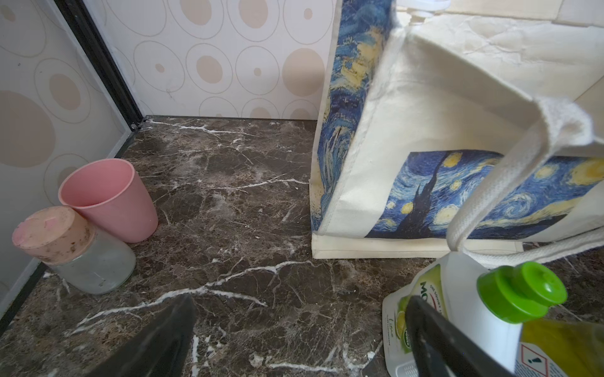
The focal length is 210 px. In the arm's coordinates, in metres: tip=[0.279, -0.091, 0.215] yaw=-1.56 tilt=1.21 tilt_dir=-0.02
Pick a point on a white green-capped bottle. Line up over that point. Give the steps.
White green-capped bottle: pixel (483, 313)
Spot straight below the gripper: (286, 361)
Error right in the picture ≈ 0.127 m
Error up in the picture ≈ 0.011 m
Picture right, in the arm's axes = (cos(yaw), sin(yaw)) = (cos(-1.56), sin(-1.56)) = (0.011, -1.000)
Picture up, in the arm's axes = (-sin(yaw), cos(yaw)) = (1.000, 0.011)
Move = error right * picture right + error up * picture up = 0.127 * (0.011, -1.000) + 0.011 * (1.000, 0.011) = (0.012, -0.127) m
Goal = tip + move = (0.279, -0.091) + (0.012, -0.127) = (0.291, -0.218) m
Distance to move = sqrt(0.012^2 + (-0.127)^2) = 0.128 m
Lined up already (within 0.02 m)? 0.128 >= 0.02, so no
